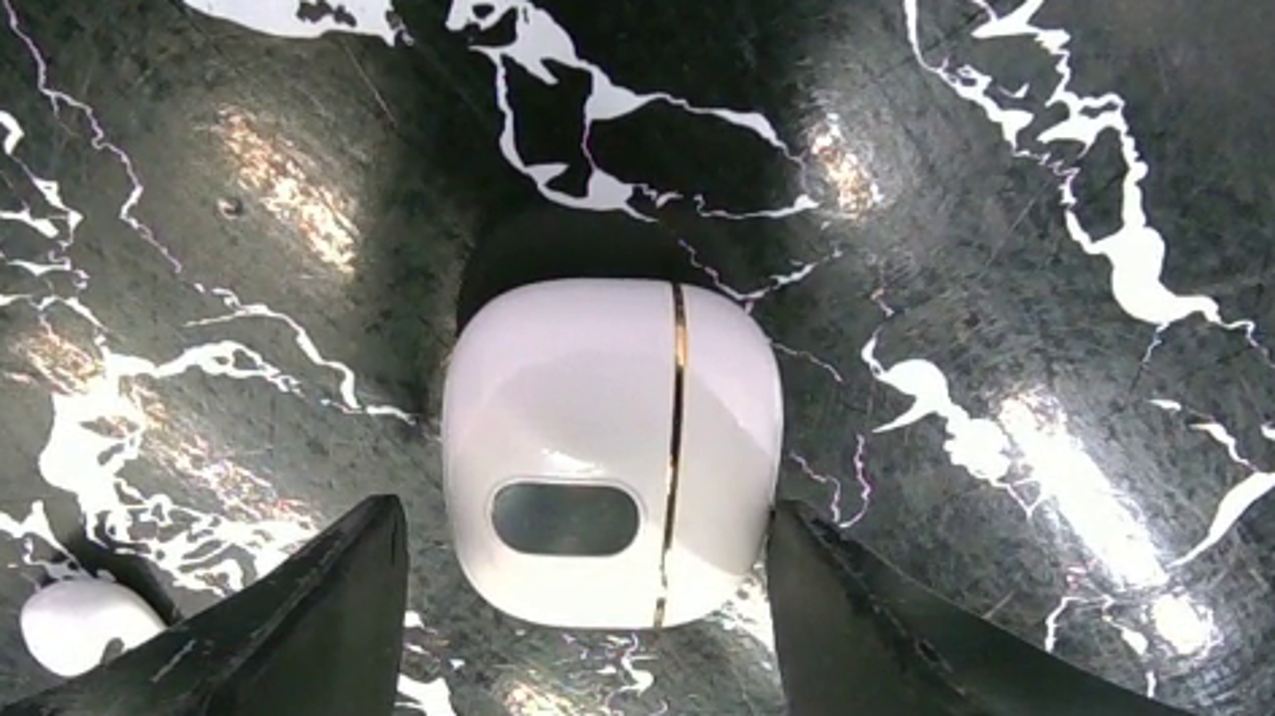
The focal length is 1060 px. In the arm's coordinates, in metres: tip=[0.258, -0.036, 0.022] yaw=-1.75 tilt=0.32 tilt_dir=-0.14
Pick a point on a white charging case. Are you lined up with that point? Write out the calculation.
White charging case: at (614, 409)
Where the gripper would land: (578, 519)
Gap right in the picture ≈ 0.004 m
Gap up in the picture ≈ 0.028 m
Picture right, in the arm's axes = (cos(yaw), sin(yaw)) = (cos(-1.75), sin(-1.75)) = (-0.178, -0.984)
Picture up, in the arm's axes = (-sin(yaw), cos(yaw)) = (0.984, -0.178)
Move = gap right × picture right + gap up × picture up = 0.004 × (-0.178, -0.984) + 0.028 × (0.984, -0.178) = (0.027, -0.009) m
New position = tip + move = (0.258, -0.036) + (0.027, -0.009) = (0.285, -0.045) m
Length of the move = √(0.027² + (-0.009)²) = 0.028 m
Lined up (within 0.02 m)? 0.028 ≥ 0.02, so no
